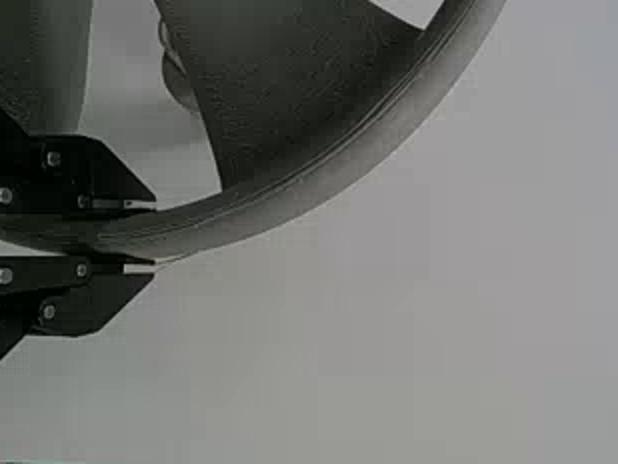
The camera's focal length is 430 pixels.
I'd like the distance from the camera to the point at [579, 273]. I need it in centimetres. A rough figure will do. I'd estimate 32 centimetres.
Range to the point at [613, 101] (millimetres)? Maybe 334 millimetres.
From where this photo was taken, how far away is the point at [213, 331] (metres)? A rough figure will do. I'd say 0.34 metres.
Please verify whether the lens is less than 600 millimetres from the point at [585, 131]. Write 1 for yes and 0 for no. 1
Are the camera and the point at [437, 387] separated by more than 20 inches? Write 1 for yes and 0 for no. 0
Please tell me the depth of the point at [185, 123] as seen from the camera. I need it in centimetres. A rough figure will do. About 36 centimetres.
